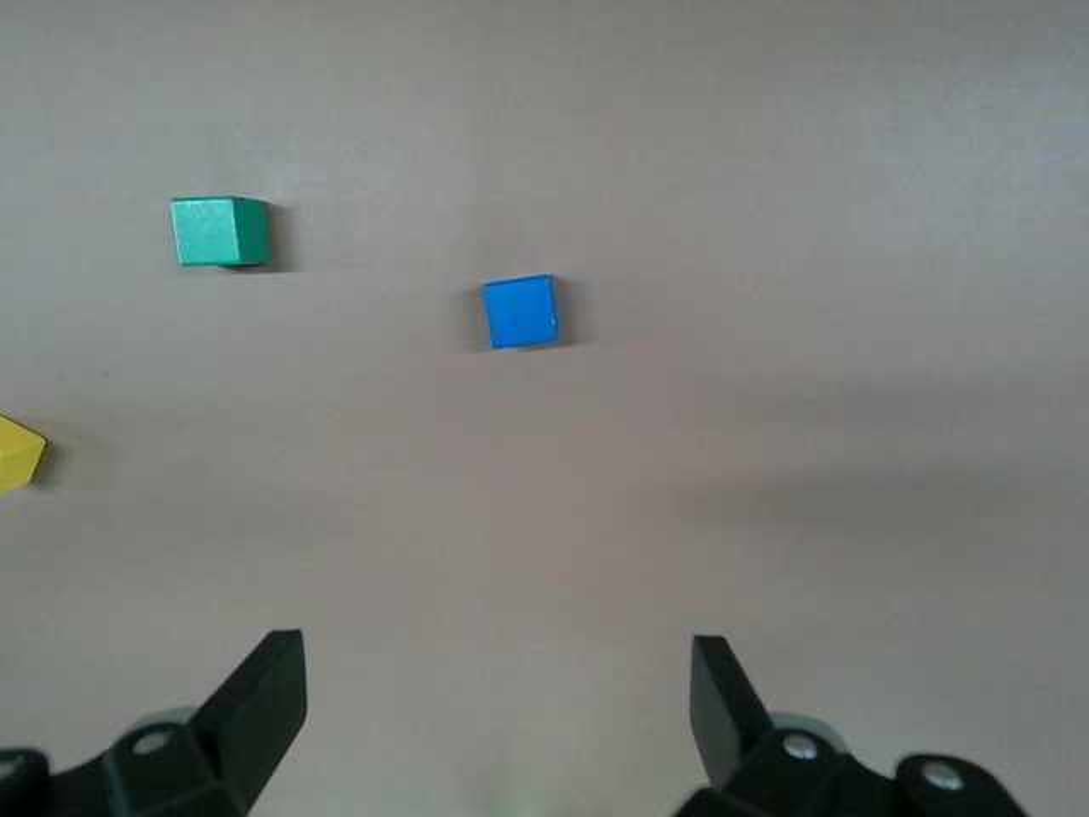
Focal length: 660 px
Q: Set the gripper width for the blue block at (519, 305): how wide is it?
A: approximately 5 centimeters
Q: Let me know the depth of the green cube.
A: approximately 49 centimeters
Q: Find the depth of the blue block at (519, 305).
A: approximately 50 centimeters
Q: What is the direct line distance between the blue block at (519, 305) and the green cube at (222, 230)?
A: approximately 23 centimeters
